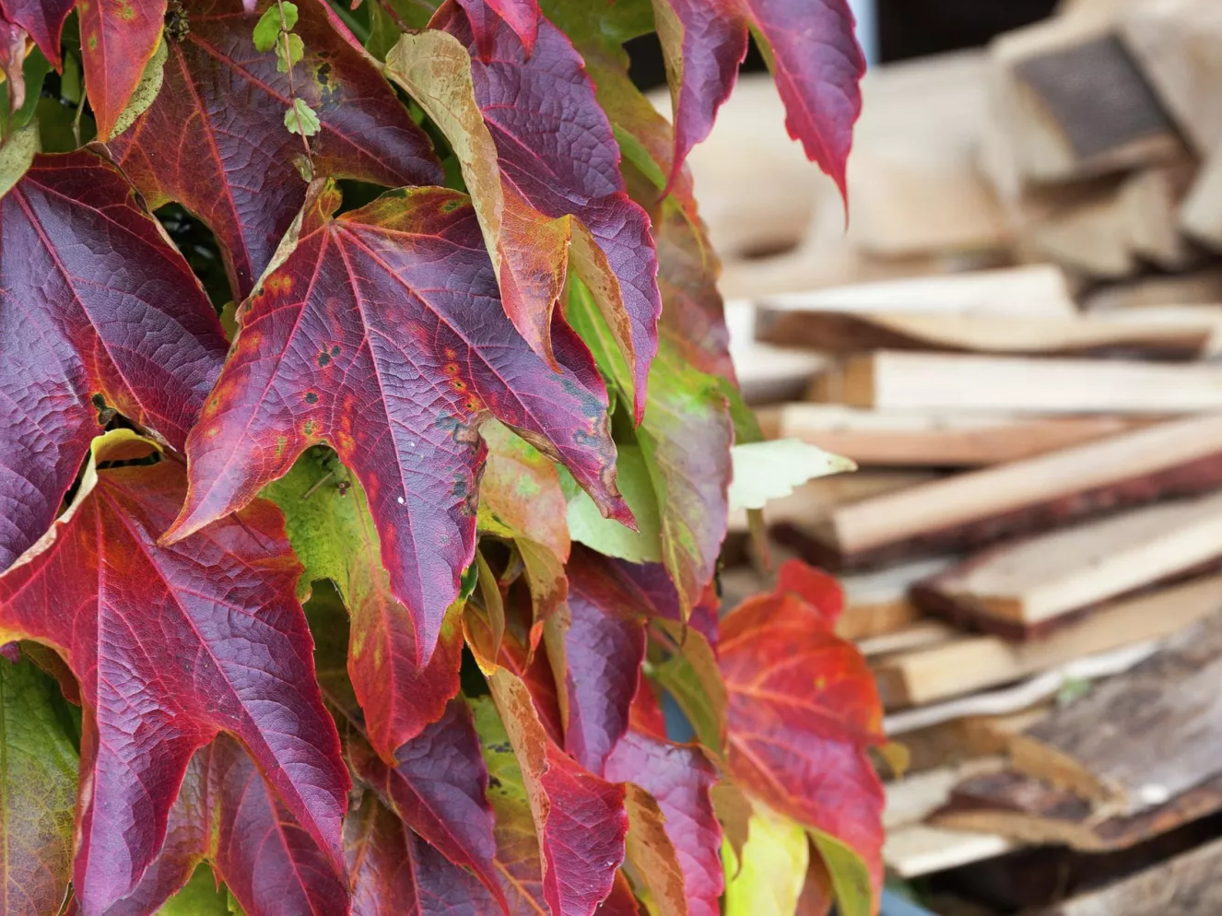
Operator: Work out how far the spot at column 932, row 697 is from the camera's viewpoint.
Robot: 112.8 cm.
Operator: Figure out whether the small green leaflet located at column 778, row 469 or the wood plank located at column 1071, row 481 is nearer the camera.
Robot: The small green leaflet.
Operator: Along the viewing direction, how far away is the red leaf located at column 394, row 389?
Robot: 49.0 cm.
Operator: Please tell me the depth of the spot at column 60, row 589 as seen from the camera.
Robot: 47.9 cm.
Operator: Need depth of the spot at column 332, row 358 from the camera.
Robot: 48.9 cm.
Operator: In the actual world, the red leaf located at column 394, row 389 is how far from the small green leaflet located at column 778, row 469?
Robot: 15.6 cm.
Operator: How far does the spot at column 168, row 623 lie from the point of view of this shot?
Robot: 49.3 cm.
